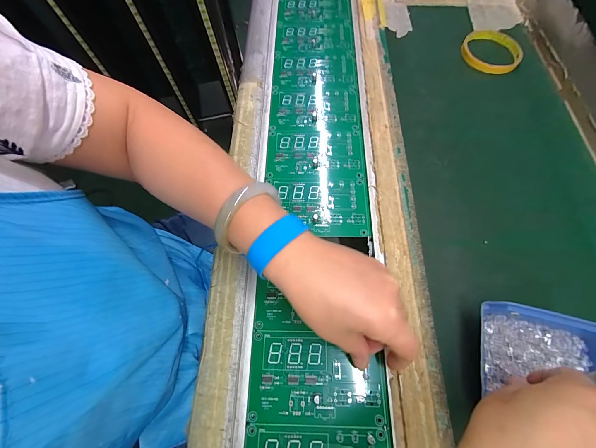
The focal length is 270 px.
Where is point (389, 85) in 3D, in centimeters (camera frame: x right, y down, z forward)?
(12.9, -19.5, 38.8)

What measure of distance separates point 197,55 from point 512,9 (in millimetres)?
931

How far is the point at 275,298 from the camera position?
28.1cm

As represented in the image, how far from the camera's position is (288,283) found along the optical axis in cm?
20.4

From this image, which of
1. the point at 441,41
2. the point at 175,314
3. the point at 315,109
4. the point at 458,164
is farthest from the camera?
the point at 441,41

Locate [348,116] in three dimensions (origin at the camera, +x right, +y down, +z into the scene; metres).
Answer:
(0.070, -0.148, 0.379)

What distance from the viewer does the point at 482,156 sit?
0.333m

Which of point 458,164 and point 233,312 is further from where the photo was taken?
point 458,164

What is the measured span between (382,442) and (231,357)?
14.7 centimetres

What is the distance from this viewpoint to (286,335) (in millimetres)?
268

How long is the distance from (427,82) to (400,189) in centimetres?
19.0

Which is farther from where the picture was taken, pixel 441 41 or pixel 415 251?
pixel 441 41

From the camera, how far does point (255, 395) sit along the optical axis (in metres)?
0.248

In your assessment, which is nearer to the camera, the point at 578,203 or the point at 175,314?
the point at 175,314

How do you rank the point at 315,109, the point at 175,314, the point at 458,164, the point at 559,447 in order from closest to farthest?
the point at 559,447, the point at 175,314, the point at 458,164, the point at 315,109

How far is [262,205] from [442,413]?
0.229 metres

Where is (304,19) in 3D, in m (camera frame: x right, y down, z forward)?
(0.010, -0.352, 0.474)

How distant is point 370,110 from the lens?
37.4 cm

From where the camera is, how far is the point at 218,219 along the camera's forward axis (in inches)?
8.48

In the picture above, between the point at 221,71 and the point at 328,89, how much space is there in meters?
0.610

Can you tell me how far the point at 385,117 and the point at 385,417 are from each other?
335mm

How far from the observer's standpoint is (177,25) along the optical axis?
0.917m

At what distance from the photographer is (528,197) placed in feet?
1.030
